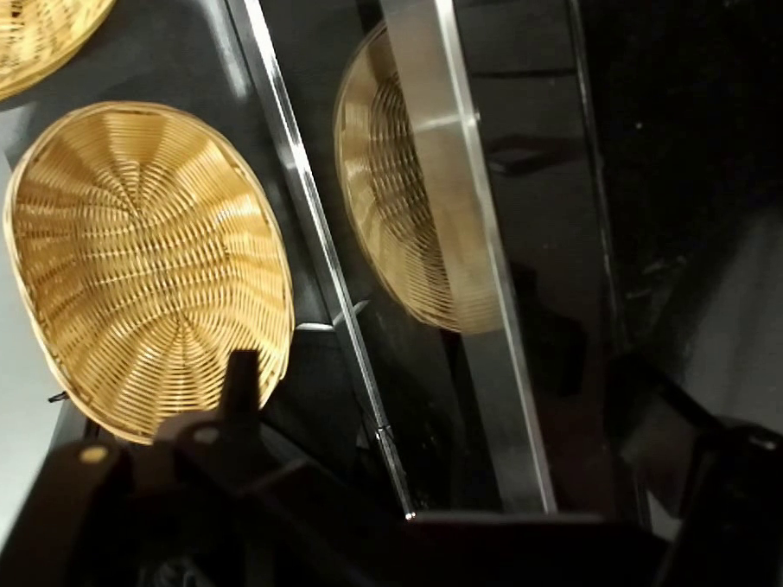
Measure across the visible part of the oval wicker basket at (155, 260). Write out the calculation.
Actual size ~ 16.3 cm
Edge pixels: (25, 306), (276, 221)
Size in the image = sqrt((276 - 25)**2 + (306 - 221)**2) = 265 px
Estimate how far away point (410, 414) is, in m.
0.462
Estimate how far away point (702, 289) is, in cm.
16.9
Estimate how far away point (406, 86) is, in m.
0.154
